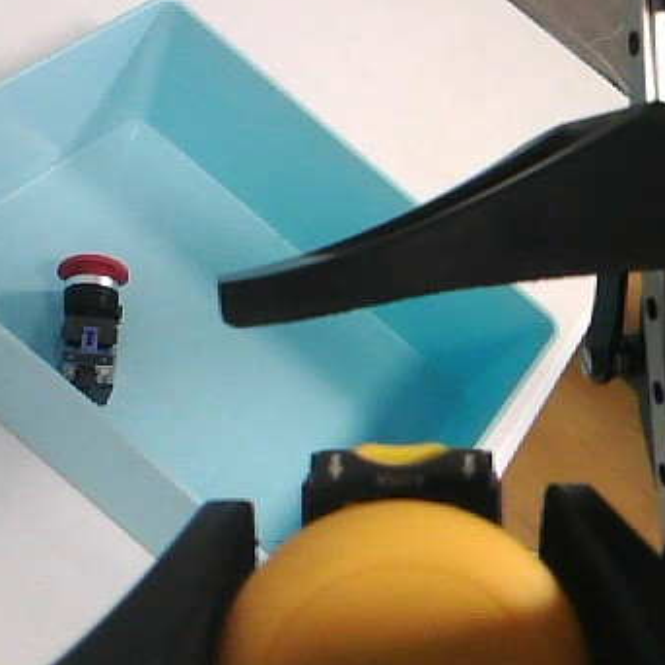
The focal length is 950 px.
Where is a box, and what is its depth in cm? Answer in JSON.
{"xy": [144, 148], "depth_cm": 62.6}
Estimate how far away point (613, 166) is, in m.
0.15
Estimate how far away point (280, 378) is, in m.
0.58
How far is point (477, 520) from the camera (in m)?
0.10
